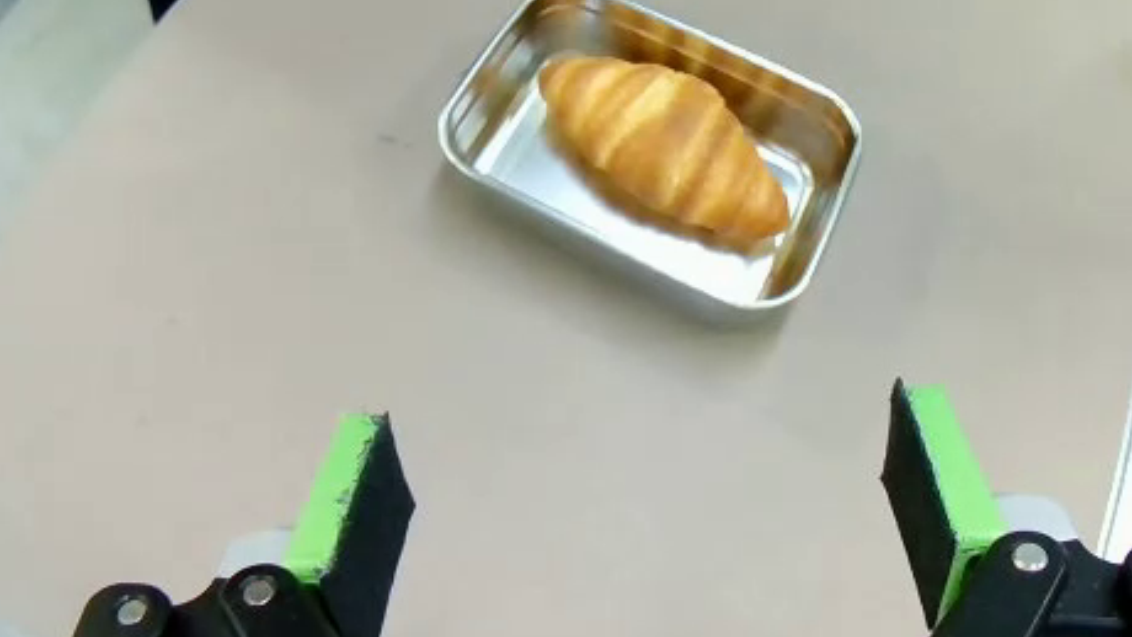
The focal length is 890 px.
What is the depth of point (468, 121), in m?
0.447
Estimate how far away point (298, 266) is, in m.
0.422
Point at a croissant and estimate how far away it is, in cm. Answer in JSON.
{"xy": [643, 124], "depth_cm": 43.6}
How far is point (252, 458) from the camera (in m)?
0.374
